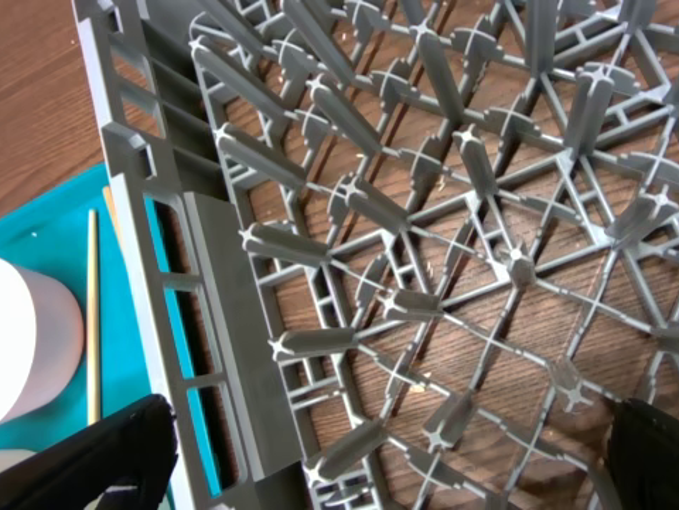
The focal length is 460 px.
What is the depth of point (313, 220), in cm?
29.8
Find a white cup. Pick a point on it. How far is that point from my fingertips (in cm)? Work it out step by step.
Where the fingertips would meet: pixel (389, 421), depth ≈ 9.5 cm
White cup: pixel (13, 319), depth ≈ 30.0 cm
Forward = object depth − fingertip depth = 30.0 − 9.5 = 20.5 cm
Right of the fingertips ≈ -24.8 cm
Down from the fingertips ≈ 0.9 cm
Distance = √(forward² + right² + down²) = √(20.5² + (-24.8)² + 0.9²) = 32.2 cm
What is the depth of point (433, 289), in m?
0.26
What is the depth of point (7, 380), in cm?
29.2
